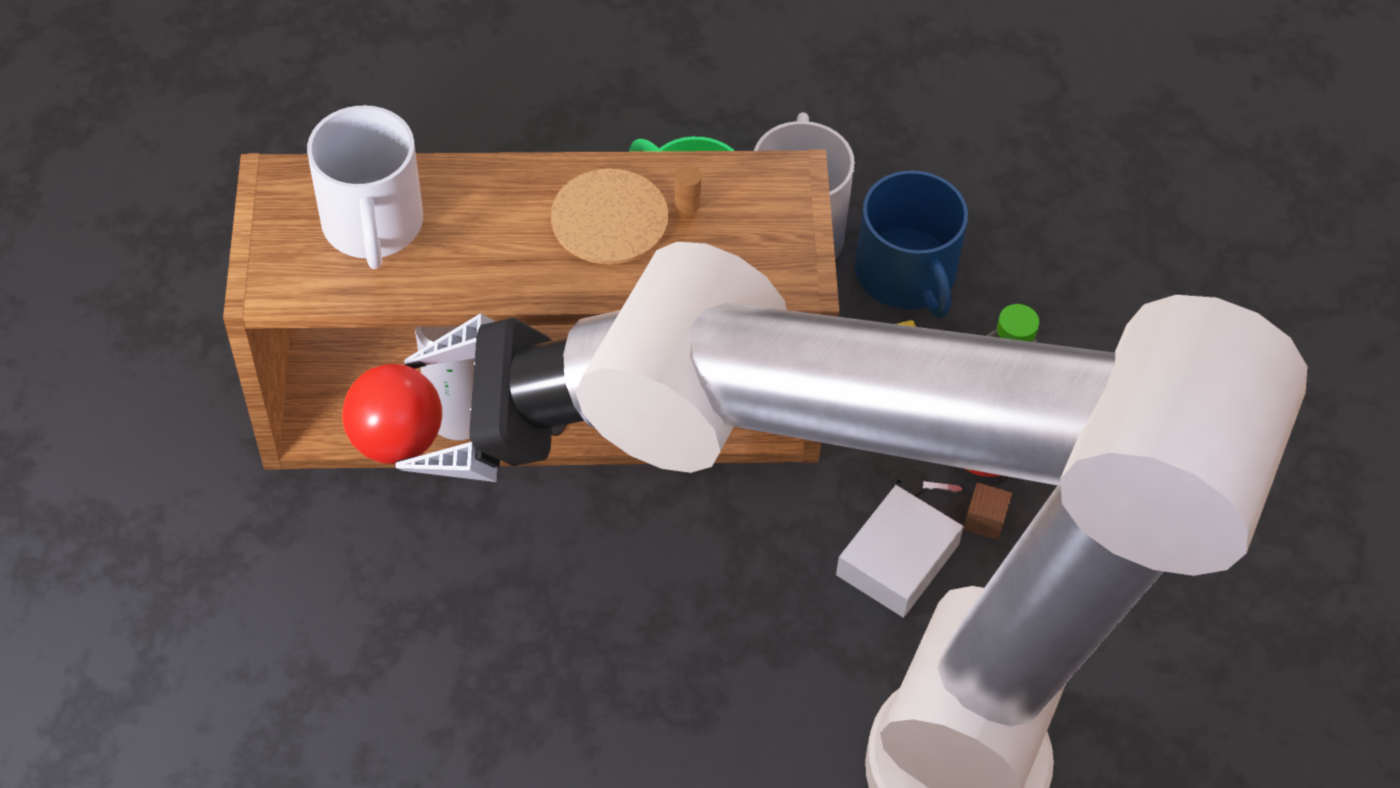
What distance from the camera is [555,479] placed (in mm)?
1773

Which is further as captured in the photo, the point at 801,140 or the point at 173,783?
the point at 801,140

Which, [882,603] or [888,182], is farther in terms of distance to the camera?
[888,182]

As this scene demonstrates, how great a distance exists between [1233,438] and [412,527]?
2.613ft

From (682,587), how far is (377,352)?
0.333 m

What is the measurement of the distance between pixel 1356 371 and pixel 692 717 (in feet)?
2.148

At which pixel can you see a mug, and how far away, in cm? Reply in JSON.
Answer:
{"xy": [911, 225], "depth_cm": 191.7}

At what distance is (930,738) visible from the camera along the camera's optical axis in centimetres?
148.7

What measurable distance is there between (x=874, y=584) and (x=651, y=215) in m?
0.337

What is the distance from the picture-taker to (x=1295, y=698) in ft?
5.520

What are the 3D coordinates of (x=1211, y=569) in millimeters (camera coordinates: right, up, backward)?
(278, -95, -1181)

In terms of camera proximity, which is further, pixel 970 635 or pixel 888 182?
pixel 888 182

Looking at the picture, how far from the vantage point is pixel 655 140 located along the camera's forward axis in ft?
6.475

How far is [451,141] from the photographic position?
1.967 metres

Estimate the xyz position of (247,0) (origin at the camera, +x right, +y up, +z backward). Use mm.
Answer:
(-428, 372, -2055)

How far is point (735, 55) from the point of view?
80.04 inches

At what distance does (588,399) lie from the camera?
4.706 ft

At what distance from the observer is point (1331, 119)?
2009 millimetres
